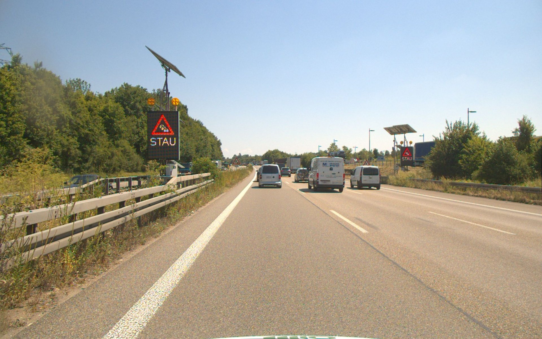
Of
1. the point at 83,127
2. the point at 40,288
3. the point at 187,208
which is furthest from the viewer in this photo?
the point at 83,127

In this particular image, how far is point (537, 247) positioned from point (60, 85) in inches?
2945

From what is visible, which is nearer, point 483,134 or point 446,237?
point 446,237

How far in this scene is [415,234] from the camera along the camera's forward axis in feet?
37.0

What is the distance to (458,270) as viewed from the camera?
23.6ft

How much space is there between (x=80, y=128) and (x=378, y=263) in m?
65.7

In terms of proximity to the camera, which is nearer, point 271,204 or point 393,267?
point 393,267

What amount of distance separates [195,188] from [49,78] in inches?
2399

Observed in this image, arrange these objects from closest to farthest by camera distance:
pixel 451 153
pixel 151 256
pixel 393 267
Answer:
pixel 393 267 → pixel 151 256 → pixel 451 153

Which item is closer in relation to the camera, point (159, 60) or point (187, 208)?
point (187, 208)

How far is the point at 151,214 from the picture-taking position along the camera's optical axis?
41.4ft

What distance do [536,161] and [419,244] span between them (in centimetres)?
2722

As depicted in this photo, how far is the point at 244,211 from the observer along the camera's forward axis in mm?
16567

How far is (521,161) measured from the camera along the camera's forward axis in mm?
32262

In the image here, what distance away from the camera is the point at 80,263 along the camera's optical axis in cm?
645

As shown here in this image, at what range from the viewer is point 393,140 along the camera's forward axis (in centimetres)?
5645

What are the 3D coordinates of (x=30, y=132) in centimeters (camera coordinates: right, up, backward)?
(-2868, 384, -5341)

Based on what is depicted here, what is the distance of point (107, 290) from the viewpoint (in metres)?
5.81

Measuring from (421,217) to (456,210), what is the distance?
3.26 m

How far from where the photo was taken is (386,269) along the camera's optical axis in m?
7.17

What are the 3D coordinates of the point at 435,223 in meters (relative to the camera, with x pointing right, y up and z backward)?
(4.78, -1.61, -13.58)

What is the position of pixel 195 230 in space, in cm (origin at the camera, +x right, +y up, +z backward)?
(-203, -154, -1155)

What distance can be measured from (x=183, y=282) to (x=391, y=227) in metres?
7.72
